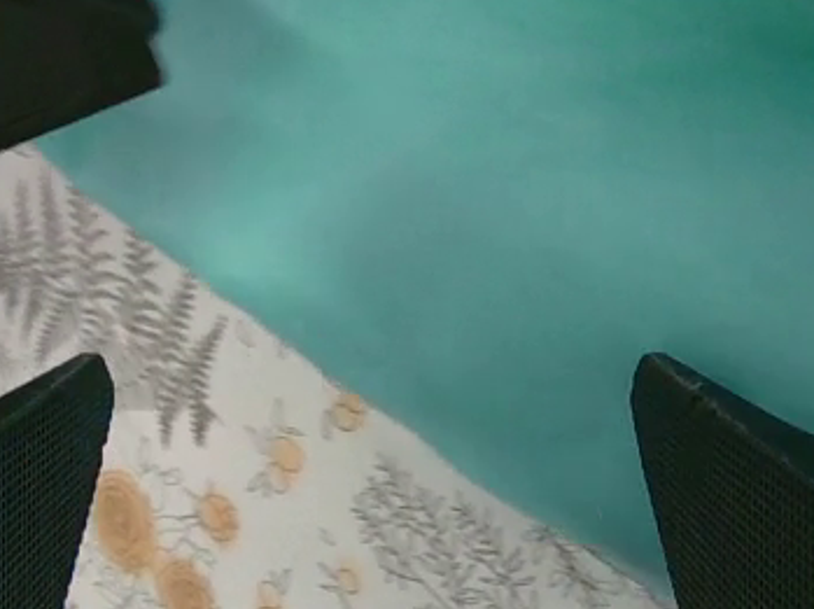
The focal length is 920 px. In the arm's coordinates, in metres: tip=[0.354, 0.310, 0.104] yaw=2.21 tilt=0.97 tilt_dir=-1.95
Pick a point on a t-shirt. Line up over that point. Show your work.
T-shirt: at (637, 82)
Where the gripper would land: (568, 318)
Error right in the picture ≈ 0.015 m
Error up in the picture ≈ 0.051 m
Picture right, in the arm's axes = (cos(yaw), sin(yaw)) = (cos(2.21), sin(2.21)) = (-0.597, 0.803)
Picture up, in the arm's axes = (-sin(yaw), cos(yaw)) = (-0.803, -0.597)
Move = error right * picture right + error up * picture up = 0.015 * (-0.597, 0.803) + 0.051 * (-0.803, -0.597) = (-0.050, -0.018) m
New position = tip + move = (0.354, 0.310) + (-0.050, -0.018) = (0.304, 0.292) m
Distance to move = sqrt((-0.050)^2 + (-0.018)^2) = 0.053 m
Lined up already (within 0.02 m)? 0.053 >= 0.02, so no
